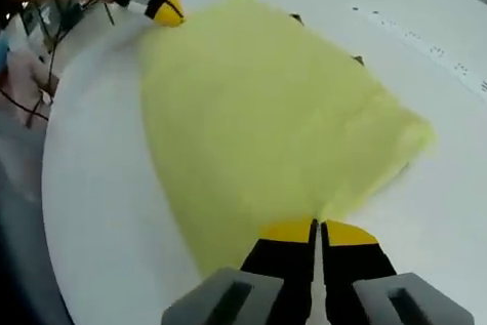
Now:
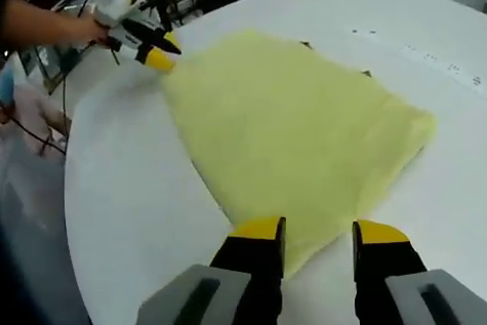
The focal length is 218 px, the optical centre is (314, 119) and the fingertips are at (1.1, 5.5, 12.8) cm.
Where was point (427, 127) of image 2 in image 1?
[421, 136]
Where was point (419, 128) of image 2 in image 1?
[412, 136]
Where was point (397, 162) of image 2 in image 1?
[382, 169]
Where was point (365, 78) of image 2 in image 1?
[356, 64]
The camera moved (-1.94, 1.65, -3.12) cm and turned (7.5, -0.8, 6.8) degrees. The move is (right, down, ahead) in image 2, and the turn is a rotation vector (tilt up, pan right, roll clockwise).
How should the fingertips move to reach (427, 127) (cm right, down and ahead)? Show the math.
Same point in image 1: (421, 136)
Lens distortion: large, but it mostly cancels out here
Without the rotation = (421, 136) rotated by (-7.5, 0.8, -6.8) degrees = (429, 152)
Shift in y = 152 − 127 = 25 px
Pixels from centre = 152 − 119 = 33 px
Depth = (focal length × move down − pixels from centre × move ahead) ÷ shift = (218 × 1.65 − 33 × (-3.12)) ÷ 25 = (359.7 − (-102.96)) ÷ 25 = 462.66 ÷ 25 = 18.5 cm
Right of the camera ≈ 10.6 cm
Down from the camera ≈ 0.7 cm
Offset = (right, down, depth) − fingertips = (10.6, 0.7, 18.5) − (1.1, 5.5, 12.8) = (9.5, -4.8, 5.7) cm
Between the fingers? no
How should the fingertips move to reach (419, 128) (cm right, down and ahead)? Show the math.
Same point in image 1: (412, 136)
Lens distortion: small
Without the rotation = (412, 136) rotated by (-7.5, 0.8, -6.8) degrees = (420, 153)
Shift in y = 153 − 128 = 25 px
Pixels from centre = 153 − 119 = 34 px
Depth = (focal length × move down − pixels from centre × move ahead) ÷ shift = (218 × 1.65 − 34 × (-3.12)) ÷ 25 = (359.7 − (-106.08)) ÷ 25 = 465.78 ÷ 25 = 18.6 cm
Right of the camera ≈ 9.9 cm
Down from the camera ≈ 0.8 cm
Offset = (right, down, depth) − fingertips = (9.9, 0.8, 18.6) − (1.1, 5.5, 12.8) = (8.8, -4.7, 5.8) cm
Between the fingers? no
